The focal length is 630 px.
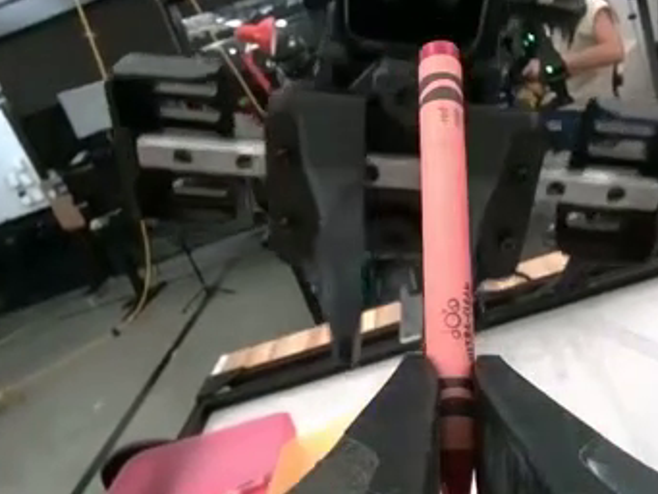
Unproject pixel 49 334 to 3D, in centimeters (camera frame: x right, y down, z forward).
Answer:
(-200.7, 64.4, 472.1)

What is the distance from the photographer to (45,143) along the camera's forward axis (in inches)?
169.11

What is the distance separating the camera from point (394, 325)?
90.0cm

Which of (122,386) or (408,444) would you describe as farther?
(122,386)

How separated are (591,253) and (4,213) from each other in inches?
189.61

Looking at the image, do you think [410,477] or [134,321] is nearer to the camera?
[410,477]

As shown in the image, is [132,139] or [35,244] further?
[35,244]

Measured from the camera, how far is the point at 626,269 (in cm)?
79.2

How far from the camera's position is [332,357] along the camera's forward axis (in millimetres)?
875

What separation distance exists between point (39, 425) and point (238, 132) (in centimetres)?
339.6

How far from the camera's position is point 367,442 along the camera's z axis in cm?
7.2

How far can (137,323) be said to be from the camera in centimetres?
436.4

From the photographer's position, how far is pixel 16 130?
4.355m

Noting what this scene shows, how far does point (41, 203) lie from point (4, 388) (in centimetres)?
126.3

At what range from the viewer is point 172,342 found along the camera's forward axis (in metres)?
3.757

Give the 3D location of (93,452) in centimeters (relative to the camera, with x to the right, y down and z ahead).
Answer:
(-97.7, 86.4, 268.2)

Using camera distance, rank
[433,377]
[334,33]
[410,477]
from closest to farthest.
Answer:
[410,477] < [433,377] < [334,33]

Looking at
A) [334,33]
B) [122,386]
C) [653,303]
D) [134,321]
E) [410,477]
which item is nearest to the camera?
[410,477]

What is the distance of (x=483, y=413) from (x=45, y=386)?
162.75 inches

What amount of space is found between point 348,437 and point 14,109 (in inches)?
194.29

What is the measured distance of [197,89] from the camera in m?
0.232

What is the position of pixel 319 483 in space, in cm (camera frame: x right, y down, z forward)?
(-0.1, 2.4, 6.4)
